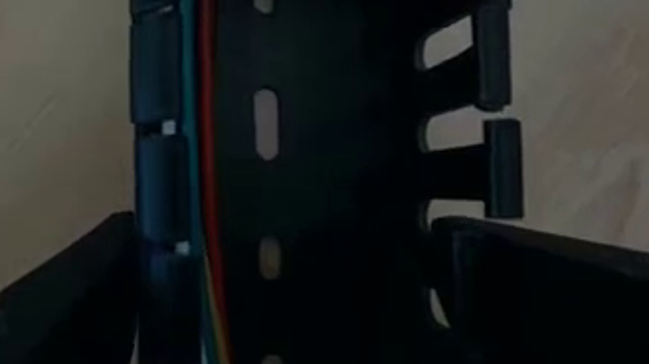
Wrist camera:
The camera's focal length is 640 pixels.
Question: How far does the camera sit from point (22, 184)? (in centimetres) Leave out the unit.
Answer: 11.0

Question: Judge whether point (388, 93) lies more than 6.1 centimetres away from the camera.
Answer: yes

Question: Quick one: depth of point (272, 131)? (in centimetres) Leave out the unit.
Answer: 11.3

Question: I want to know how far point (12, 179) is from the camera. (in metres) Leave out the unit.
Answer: 0.109

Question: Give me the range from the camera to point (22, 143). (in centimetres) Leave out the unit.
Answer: 11.0

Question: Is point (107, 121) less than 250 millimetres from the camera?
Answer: yes

